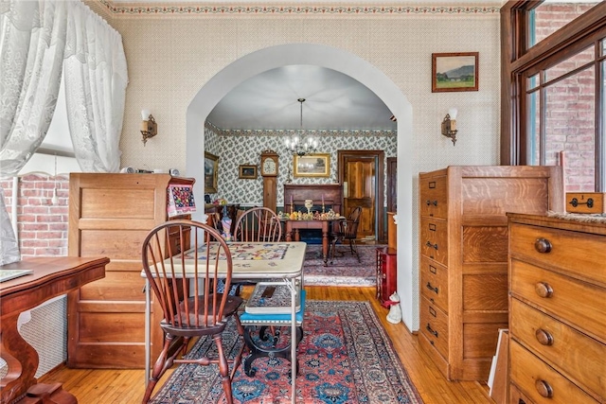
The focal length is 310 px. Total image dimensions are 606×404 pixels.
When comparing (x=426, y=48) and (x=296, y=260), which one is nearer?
(x=296, y=260)

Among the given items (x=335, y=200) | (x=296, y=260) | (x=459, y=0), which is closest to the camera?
(x=296, y=260)

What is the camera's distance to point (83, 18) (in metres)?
2.14

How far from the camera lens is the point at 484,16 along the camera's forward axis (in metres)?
2.73

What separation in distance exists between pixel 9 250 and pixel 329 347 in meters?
2.12

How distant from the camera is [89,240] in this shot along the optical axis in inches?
85.3

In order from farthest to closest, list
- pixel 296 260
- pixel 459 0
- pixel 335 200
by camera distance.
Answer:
pixel 335 200, pixel 459 0, pixel 296 260

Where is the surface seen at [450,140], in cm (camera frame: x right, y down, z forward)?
(131, -55, 272)

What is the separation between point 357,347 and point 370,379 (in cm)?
42

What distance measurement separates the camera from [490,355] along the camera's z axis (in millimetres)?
2027

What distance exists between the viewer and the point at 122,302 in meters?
2.17

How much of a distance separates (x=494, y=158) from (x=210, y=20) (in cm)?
284

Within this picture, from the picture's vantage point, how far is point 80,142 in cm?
220

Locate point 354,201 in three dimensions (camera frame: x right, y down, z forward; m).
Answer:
(1.36, -0.02, 8.04)

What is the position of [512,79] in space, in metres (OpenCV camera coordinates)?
(1.77, -1.04, 2.58)

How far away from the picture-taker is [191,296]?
2633 mm

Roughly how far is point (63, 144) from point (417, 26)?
10.2ft

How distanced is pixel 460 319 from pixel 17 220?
3.07 m

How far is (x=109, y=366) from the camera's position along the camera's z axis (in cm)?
218

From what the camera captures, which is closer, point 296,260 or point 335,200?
point 296,260

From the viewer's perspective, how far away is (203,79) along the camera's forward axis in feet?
9.11

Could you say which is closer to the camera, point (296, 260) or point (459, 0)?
point (296, 260)

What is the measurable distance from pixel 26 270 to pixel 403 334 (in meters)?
2.66
